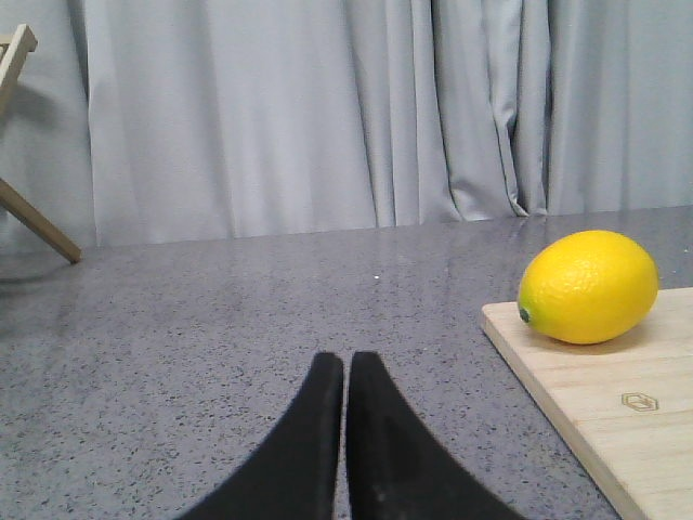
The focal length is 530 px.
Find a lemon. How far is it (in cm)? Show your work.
Pixel: (587, 286)
Endpoints: (588, 231), (588, 343)
Size in pixels = 343 - 231 = 112 px
True size: about 6.8 cm
Distance = focal length * true size / size in pixels = 530 * 6.8 / 112 = 32.2 cm
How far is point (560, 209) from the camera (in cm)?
73.2
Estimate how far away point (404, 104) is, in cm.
68.0
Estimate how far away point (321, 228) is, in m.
0.724
